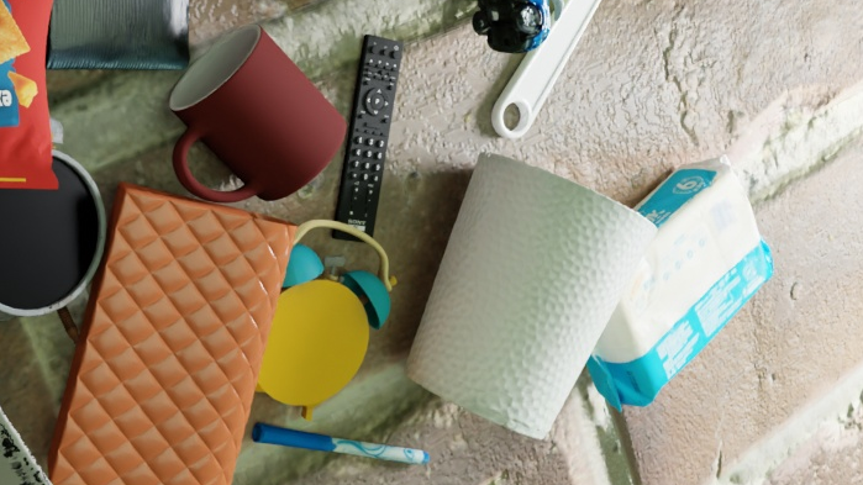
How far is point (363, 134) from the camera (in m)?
0.766
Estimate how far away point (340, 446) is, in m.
0.769
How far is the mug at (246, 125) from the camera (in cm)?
68.3
